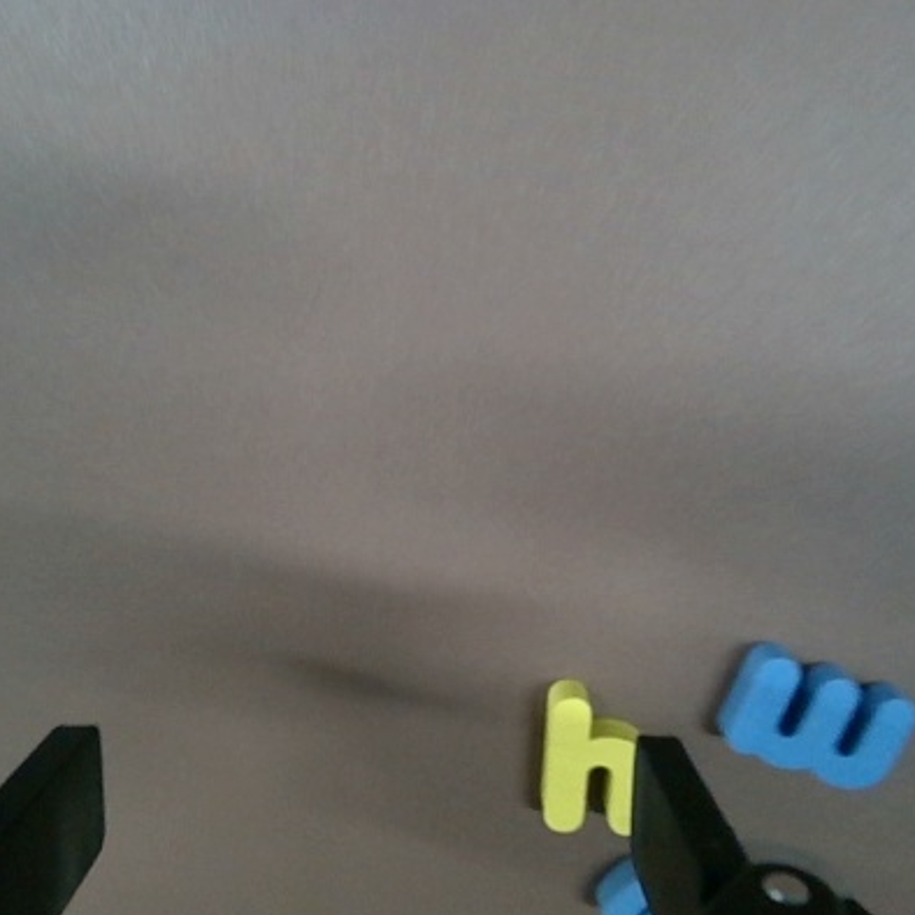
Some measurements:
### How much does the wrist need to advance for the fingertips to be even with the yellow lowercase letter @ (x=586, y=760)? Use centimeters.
3.2 cm ahead.

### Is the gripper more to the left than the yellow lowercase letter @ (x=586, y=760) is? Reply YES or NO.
YES

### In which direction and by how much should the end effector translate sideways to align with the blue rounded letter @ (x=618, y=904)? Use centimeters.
Should be 5.5 cm to the right.

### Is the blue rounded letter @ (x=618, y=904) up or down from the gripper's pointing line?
Go down.

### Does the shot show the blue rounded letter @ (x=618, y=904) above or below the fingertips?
In the shot, the blue rounded letter @ (x=618, y=904) is below the fingertips.

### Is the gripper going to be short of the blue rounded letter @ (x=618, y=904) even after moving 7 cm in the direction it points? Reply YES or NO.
NO

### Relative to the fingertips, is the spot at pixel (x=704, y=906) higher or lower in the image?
The spot at pixel (x=704, y=906) is lower in the image.

